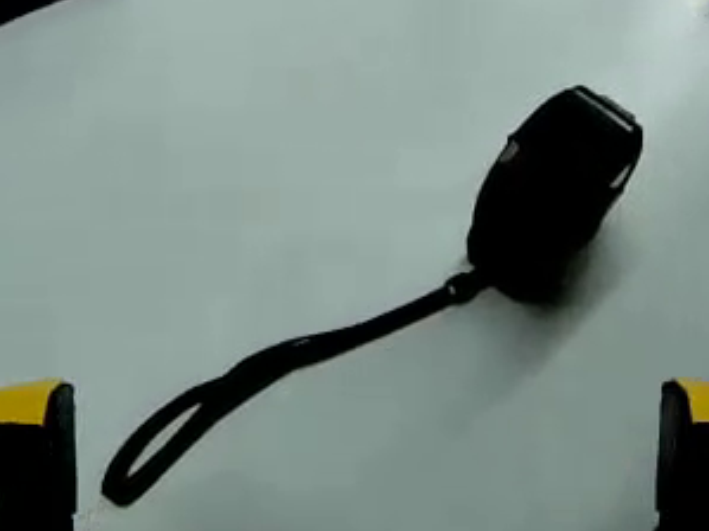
quick q: the tape measure at column 556, row 190 under 9 centimeters from the cam? nope
distance the surface at column 432, row 195 and the tape measure at column 556, row 190
In cm, please. Number only. 9.8
How far does the camera sit from the surface at column 648, row 117 in cm? Number only. 33.1
which of the surface at column 577, row 397 and the surface at column 432, row 195 does the camera see from farther away surface at column 432, row 195
Estimate the distance that separates the surface at column 373, row 378 and the surface at column 648, row 117. In cm, please. Number only. 29.8
Depth to the surface at column 373, row 378, please. In cm, please. Number only. 20.7
